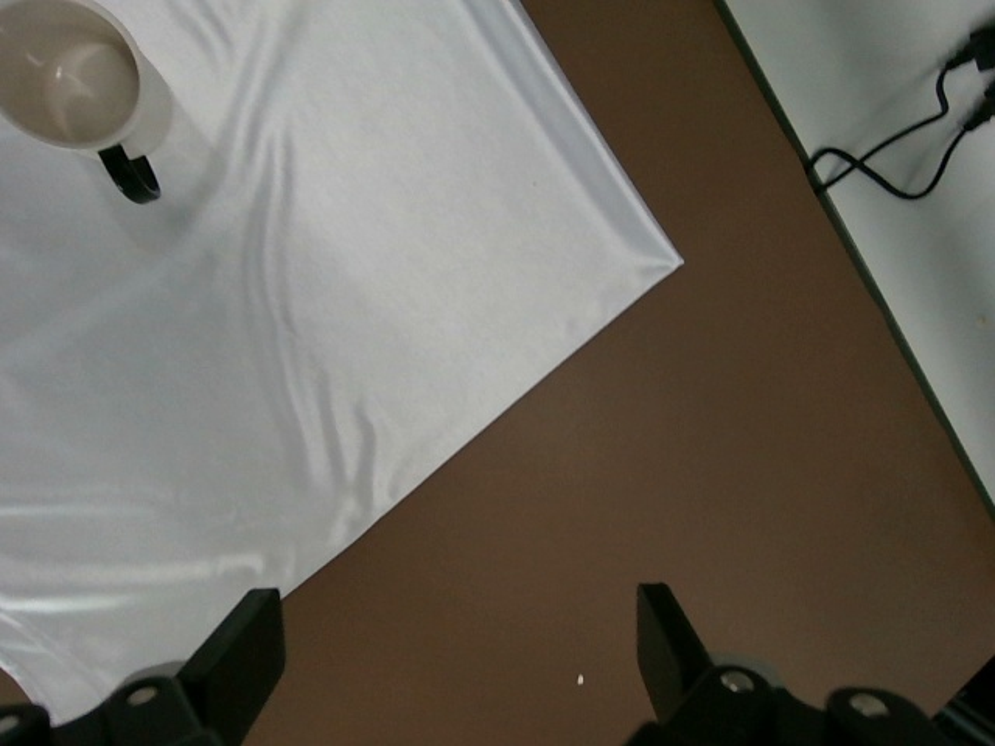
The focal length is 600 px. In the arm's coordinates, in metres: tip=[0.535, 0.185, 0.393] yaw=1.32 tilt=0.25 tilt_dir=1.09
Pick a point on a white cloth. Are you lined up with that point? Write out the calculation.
White cloth: at (395, 224)
Where the gripper would land: (380, 370)
Offset right in the picture ≈ 0.020 m
Offset up in the picture ≈ 0.128 m
Picture right, in the arm's axes = (cos(yaw), sin(yaw)) = (cos(1.32), sin(1.32)) = (0.248, 0.969)
Picture up, in the arm's axes = (-sin(yaw), cos(yaw)) = (-0.969, 0.248)
Move = offset right × picture right + offset up × picture up = 0.020 × (0.248, 0.969) + 0.128 × (-0.969, 0.248) = (-0.119, 0.051) m
New position = tip + move = (0.535, 0.185) + (-0.119, 0.051) = (0.416, 0.236) m
Distance to move = √((-0.119)² + 0.051²) = 0.129 m
Lined up (within 0.02 m)? 0.129 ≥ 0.02, so no
